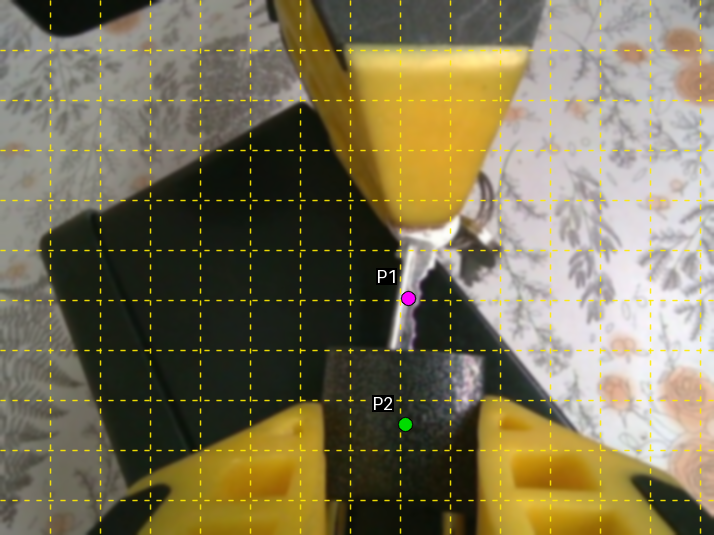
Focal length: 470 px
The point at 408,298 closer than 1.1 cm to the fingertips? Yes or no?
No.

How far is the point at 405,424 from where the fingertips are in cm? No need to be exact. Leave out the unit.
1

